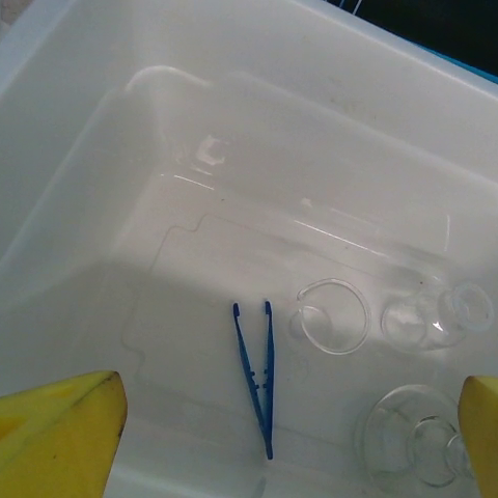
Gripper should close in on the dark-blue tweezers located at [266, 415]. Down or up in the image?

down

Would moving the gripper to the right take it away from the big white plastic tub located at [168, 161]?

Yes

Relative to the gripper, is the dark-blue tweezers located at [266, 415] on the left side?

Yes

